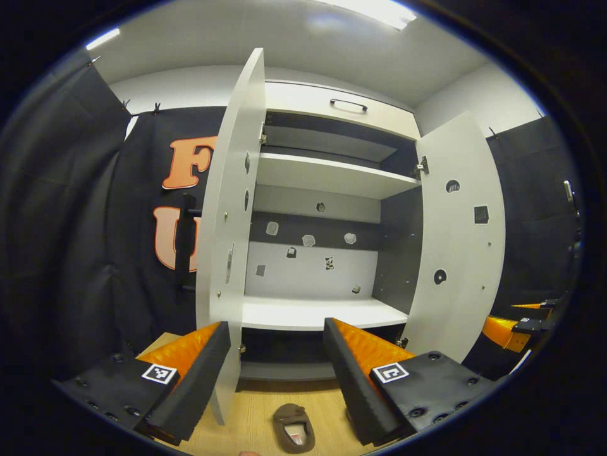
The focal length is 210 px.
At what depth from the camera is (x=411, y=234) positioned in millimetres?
577

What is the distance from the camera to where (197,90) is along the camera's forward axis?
38.61 inches

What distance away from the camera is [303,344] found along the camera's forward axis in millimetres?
610

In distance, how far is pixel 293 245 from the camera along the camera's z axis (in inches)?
30.58

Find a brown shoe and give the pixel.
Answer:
(294, 427)

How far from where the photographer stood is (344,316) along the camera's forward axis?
525 millimetres

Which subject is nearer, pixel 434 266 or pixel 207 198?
pixel 207 198

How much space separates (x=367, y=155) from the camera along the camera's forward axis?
0.784m

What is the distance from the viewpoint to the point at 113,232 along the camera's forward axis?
0.690 m

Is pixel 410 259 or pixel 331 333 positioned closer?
pixel 331 333

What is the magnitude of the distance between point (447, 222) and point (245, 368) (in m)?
0.695

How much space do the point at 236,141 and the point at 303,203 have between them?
567 mm

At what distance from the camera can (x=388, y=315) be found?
0.526 meters

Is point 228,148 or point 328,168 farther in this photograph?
point 328,168

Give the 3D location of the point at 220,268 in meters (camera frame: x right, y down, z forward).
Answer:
(-0.099, 0.056, 0.225)

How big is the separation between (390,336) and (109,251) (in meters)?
1.305

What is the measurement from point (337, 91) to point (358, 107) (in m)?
0.108

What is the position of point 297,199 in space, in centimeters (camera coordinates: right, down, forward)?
(-2.2, -12.7, 79.7)
